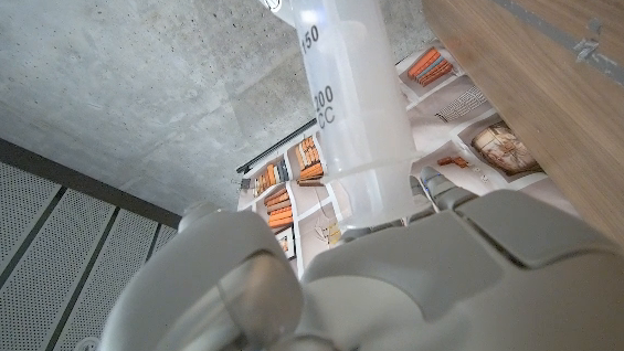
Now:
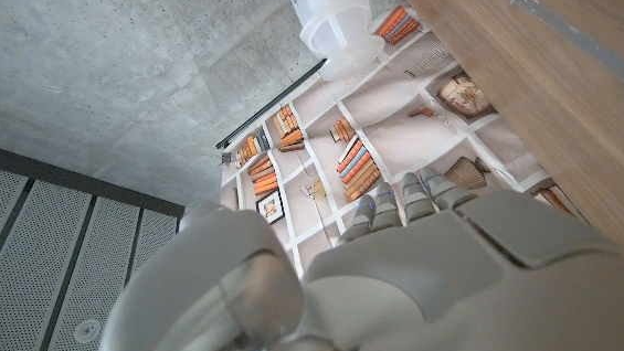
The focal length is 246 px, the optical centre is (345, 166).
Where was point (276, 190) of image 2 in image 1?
[290, 226]
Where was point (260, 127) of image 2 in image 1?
[281, 156]
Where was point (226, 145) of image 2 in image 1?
[247, 170]
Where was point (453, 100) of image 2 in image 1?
[490, 152]
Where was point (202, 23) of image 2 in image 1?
[236, 54]
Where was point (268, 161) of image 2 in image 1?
[286, 194]
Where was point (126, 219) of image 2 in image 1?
[144, 232]
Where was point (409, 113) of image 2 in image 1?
[439, 160]
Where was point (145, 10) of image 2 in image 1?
[185, 40]
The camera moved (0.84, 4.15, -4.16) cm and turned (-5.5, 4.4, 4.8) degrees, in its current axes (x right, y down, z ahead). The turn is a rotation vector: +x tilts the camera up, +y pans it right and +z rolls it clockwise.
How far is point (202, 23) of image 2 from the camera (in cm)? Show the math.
In image 1: (236, 54)
Lens distortion: small, but non-square pixels can throw off triangulation
Depth ≈ 81.9 cm
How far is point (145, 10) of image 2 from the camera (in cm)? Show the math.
In image 1: (185, 40)
Lens distortion: small, but non-square pixels can throw off triangulation
Depth ≈ 75.3 cm
